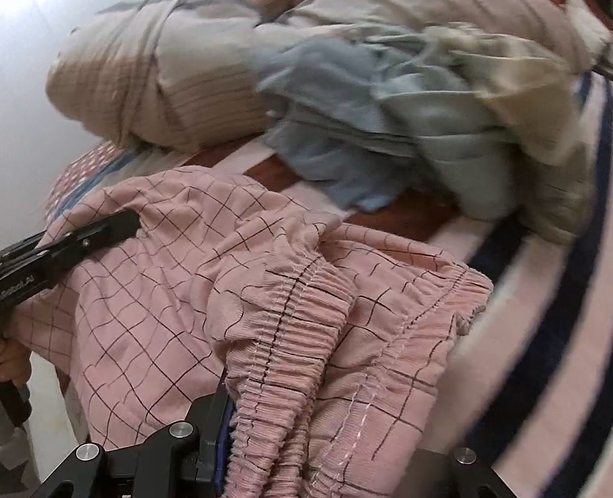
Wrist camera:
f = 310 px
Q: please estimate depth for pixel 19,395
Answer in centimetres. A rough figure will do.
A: 15 cm
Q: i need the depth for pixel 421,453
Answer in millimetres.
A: 71 mm
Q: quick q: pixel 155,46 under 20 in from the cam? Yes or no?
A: yes
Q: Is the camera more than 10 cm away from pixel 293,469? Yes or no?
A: no
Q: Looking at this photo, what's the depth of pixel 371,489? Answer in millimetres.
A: 61 mm
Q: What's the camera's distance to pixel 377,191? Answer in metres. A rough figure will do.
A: 0.27 m
